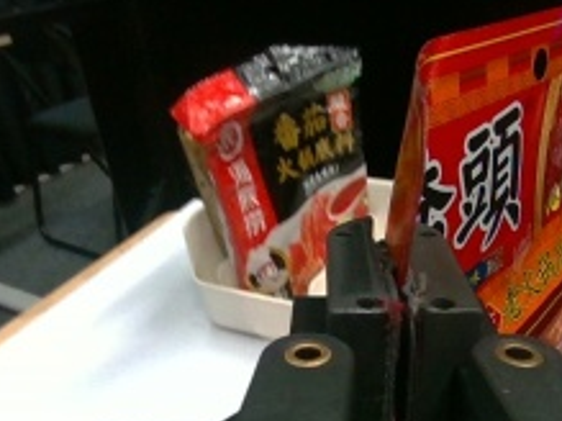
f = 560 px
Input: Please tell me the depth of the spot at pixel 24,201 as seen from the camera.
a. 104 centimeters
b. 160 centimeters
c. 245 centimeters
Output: c. 245 centimeters
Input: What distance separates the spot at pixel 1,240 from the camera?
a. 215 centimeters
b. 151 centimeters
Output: a. 215 centimeters
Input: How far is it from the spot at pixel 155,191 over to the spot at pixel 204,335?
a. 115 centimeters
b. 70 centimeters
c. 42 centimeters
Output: a. 115 centimeters
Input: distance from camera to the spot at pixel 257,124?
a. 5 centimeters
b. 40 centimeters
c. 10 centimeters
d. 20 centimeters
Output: b. 40 centimeters
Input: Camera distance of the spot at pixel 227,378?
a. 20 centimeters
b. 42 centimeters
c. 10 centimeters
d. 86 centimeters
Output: b. 42 centimeters
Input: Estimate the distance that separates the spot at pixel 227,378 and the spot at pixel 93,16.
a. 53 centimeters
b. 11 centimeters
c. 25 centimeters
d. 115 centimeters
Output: d. 115 centimeters
